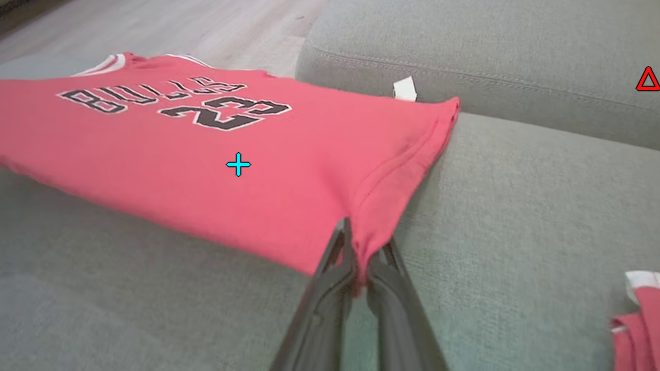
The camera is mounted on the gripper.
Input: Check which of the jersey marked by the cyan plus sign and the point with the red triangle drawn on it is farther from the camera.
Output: the point with the red triangle drawn on it
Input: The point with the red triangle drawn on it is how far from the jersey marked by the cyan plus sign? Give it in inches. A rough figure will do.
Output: approximately 18 inches
